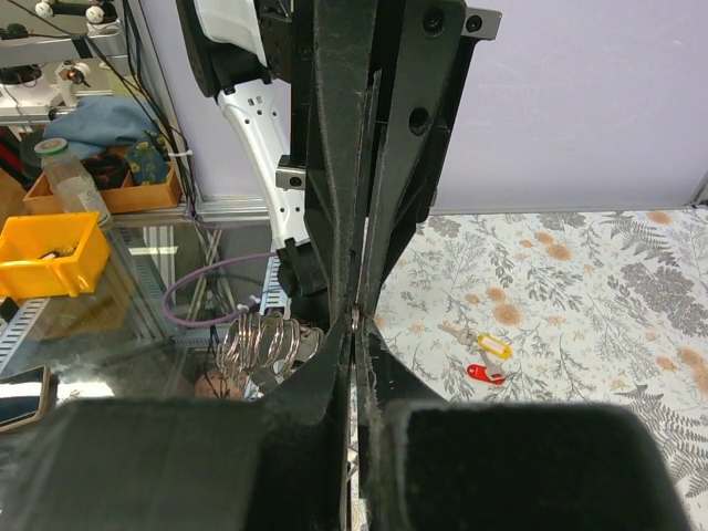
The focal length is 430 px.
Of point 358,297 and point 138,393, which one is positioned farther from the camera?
point 138,393

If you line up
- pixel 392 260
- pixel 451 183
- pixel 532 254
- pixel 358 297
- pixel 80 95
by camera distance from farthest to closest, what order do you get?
1. pixel 80 95
2. pixel 451 183
3. pixel 532 254
4. pixel 392 260
5. pixel 358 297

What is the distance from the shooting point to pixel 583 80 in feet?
2.34

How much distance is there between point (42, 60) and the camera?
0.63 meters

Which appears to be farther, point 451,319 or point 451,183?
point 451,183

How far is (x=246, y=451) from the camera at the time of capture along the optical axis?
0.03 m

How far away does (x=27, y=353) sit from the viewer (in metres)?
0.60

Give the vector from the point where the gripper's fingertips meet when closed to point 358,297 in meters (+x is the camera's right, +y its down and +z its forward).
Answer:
(0.001, -0.009, 0.004)

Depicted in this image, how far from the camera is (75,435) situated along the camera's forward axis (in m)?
0.03

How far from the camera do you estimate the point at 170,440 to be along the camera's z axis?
3.2 centimetres

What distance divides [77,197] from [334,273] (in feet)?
2.45

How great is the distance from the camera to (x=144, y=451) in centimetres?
3.2

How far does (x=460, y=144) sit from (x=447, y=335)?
374 mm

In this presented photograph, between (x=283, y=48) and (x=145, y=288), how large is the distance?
1.729ft

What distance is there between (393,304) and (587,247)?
1.196 feet

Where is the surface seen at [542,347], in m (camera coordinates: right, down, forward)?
(0.253, 0.106, 0.590)

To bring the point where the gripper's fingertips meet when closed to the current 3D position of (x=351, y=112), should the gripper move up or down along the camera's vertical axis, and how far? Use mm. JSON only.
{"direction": "up", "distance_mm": 75}

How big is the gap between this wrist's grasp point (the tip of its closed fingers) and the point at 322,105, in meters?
0.08

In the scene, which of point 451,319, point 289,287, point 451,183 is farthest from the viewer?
point 451,183

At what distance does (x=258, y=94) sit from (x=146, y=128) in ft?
1.78

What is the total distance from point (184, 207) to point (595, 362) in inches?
29.31

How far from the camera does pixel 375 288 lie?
0.15m

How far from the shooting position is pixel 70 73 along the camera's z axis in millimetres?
1111

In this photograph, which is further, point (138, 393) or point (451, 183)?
point (451, 183)

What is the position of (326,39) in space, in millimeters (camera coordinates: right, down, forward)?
(-11, -80, 148)

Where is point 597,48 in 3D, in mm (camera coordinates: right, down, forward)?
(380, -352, 678)

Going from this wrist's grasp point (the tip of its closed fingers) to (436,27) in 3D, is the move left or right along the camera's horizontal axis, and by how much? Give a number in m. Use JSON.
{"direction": "right", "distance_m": 0.028}
